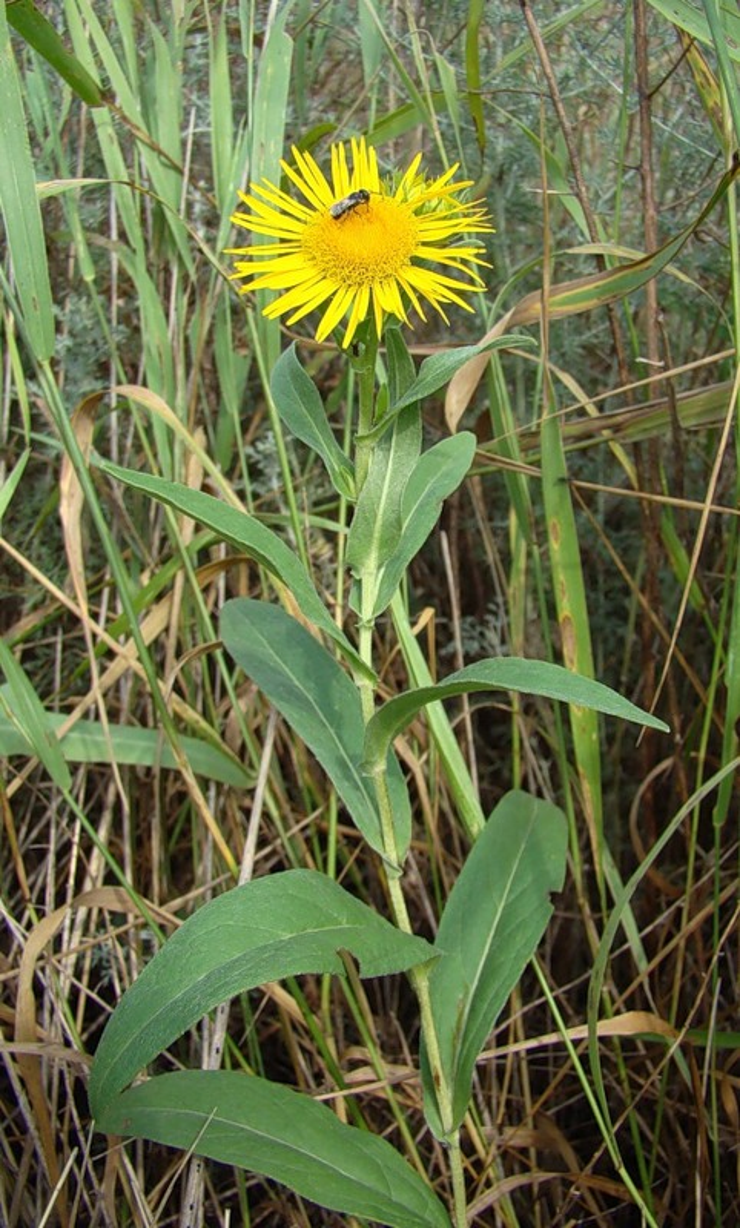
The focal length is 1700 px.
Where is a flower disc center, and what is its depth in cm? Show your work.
Position in the image: (363, 241)
Edge pixels: (304, 255), (418, 227)
Size in pixels = √((418 − 304)² + (255 − 227)²) = 117 px
Actual size ≈ 1.8 cm
Distance from the camera = focal length × actual size / size in pixels = 1700 × 1.8 / 117 = 26.2 cm
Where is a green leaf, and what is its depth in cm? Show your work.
Position in the image: (243, 963)
Edge pixels: (92, 1064), (366, 904)
Size in pixels = √((366 − 92)² + (1064 − 904)²) = 317 px
Actual size ≈ 4.7 cm
Distance from the camera = focal length × actual size / size in pixels = 1700 × 4.7 / 317 = 25.2 cm
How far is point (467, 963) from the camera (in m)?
0.318
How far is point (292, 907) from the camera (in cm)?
26.6
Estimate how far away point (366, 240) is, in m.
0.265
